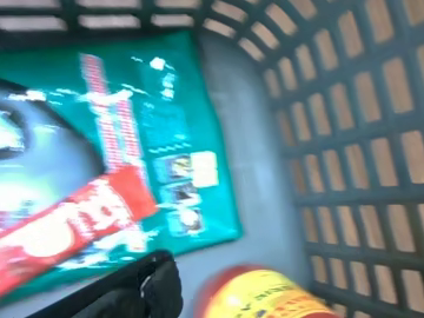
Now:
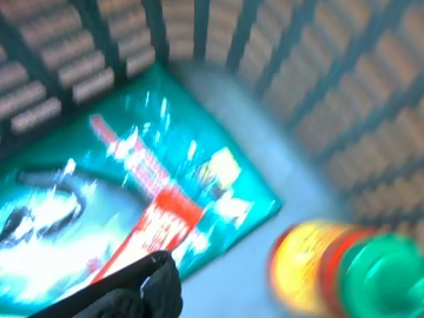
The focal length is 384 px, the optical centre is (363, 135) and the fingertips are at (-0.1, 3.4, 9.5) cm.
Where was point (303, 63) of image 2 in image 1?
[342, 102]
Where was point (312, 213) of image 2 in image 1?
[267, 256]
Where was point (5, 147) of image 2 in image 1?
out of view
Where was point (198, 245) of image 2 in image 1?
[131, 244]
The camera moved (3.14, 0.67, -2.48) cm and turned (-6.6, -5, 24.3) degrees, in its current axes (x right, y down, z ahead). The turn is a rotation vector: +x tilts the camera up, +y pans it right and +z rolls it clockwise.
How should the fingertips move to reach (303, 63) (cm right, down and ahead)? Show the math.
In image 1: (342, 102)
Lens distortion: small
With the camera's turn undone = (342, 102) rotated by (6.6, 5, -24.3) degrees = (353, 63)
Shift in x = 353 - 303 = 50 px
Pixels from centre = 353 - 363 = -10 px
Depth = (focal length · move right - pixels from centre · move ahead) / shift = (384 · 3.14 - (-10) · (-2.48)) / 50 = (1205.76 - 24.8) / 50 = 1180.96 / 50 = 23.6 cm
Right of the camera = (x - centre x) · depth / focal length = (303 - 363) · 23.6 / 384 = -3.7 cm
Down from the camera = (y - centre y) · depth / focal length = (63 - 135) · 23.6 / 384 = -4.4 cm
From the fingertips = (right, down, depth) - fingertips = (-3.7, -4.4, 23.6) - (-0.1, 3.4, 9.5) = (-3.6, -7.8, 14.1) cm
Would the fingertips close on that exact spot? no
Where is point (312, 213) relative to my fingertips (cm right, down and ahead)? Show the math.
In image 1: (267, 256)
Lens distortion: small
With the camera's turn undone = (267, 256) rotated by (6.6, 5, -24.3) degrees = (350, 229)
Shift in x = 350 - 312 = 38 px
Pixels from centre = 350 - 363 = -13 px
Depth = (focal length · move right - pixels from centre · move ahead) / shift = (384 · 3.14 - (-13) · (-2.48)) / 38 = (1205.76 - 32.24) / 38 = 1173.52 / 38 = 30.9 cm
Right of the camera = (x - centre x) · depth / focal length = (312 - 363) · 30.9 / 384 = -4.1 cm
Down from the camera = (y - centre y) · depth / focal length = (213 - 135) · 30.9 / 384 = 6.3 cm
From the fingertips = (right, down, depth) - fingertips = (-4.1, 6.3, 30.9) - (-0.1, 3.4, 9.5) = (-4.0, 2.9, 21.4) cm
Would the fingertips close on that exact spot? no
